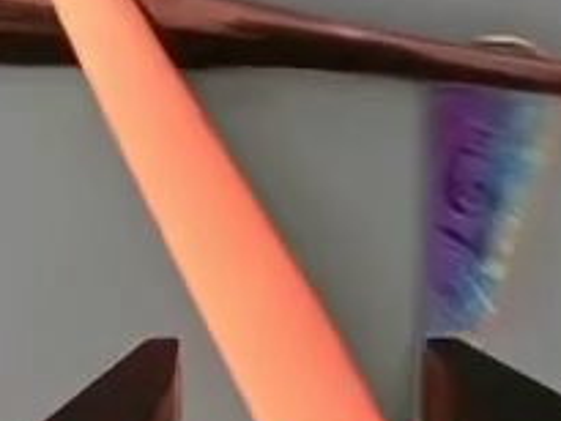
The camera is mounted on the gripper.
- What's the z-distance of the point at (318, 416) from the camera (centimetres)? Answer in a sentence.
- The distance from the camera to the point at (318, 416) is 13.5 cm.
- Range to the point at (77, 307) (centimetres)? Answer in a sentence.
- Looking through the camera, the point at (77, 307) is about 15.1 cm away.
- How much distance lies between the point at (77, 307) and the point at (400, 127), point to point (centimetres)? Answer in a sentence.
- The estimated distance from the point at (400, 127) to the point at (77, 307) is 6.2 cm.
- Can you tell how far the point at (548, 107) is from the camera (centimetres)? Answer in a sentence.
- The range from the camera to the point at (548, 107) is 14.3 cm.
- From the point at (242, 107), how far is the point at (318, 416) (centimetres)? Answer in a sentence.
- The 3D distance between the point at (242, 107) and the point at (318, 416) comes to 5.0 cm.
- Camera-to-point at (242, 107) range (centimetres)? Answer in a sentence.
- The distance from the camera to the point at (242, 107) is 14.2 cm.
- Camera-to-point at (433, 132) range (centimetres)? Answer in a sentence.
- The distance between the lens and the point at (433, 132) is 14.3 cm.
